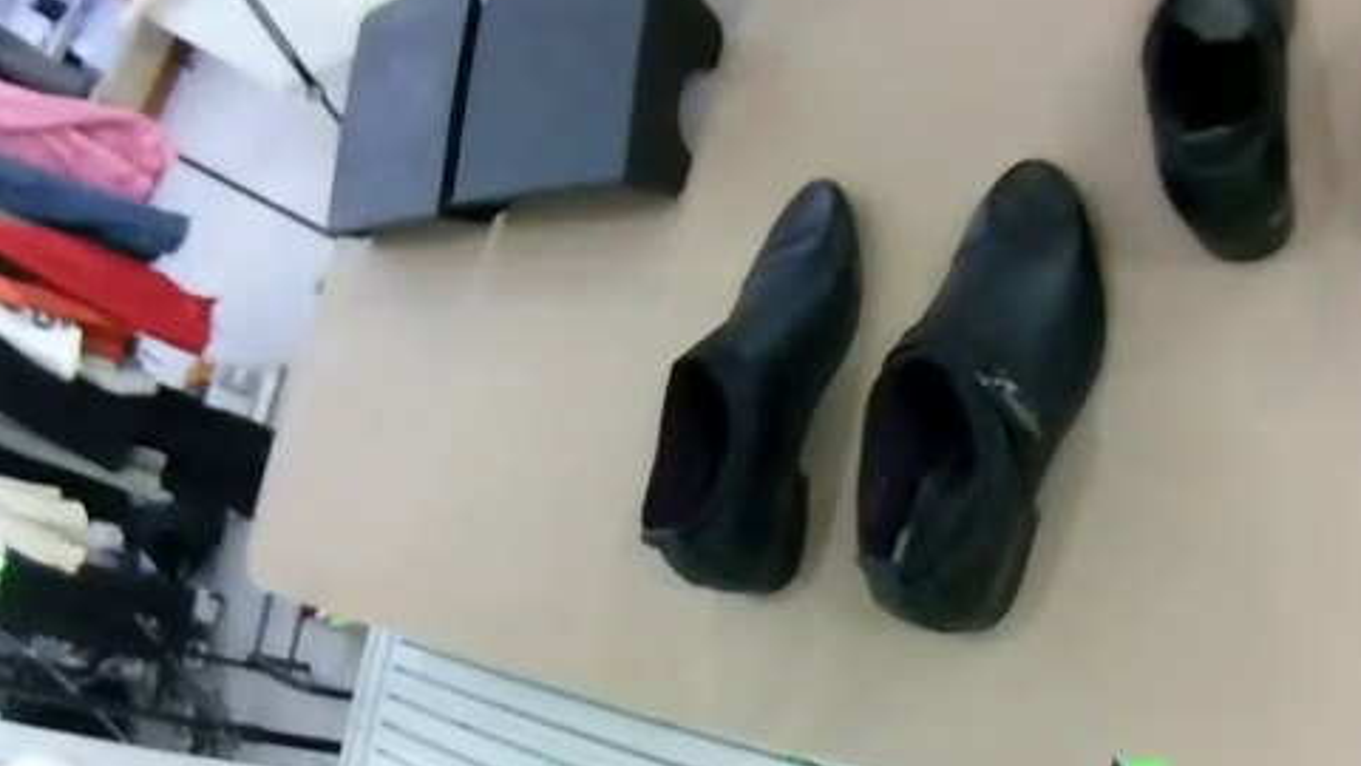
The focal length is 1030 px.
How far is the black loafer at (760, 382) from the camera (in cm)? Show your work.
Actual size ≈ 8.4 cm
Opposite edges: (678, 363), (819, 396)
Apparent size = √((819 − 678)² + (396 − 363)²) = 145 px
Distance from the camera = focal length × actual size / apparent size = 1030 × 8.4 / 145 = 59.7 cm
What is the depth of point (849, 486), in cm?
61.2
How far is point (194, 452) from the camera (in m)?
1.898
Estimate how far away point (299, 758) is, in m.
2.429
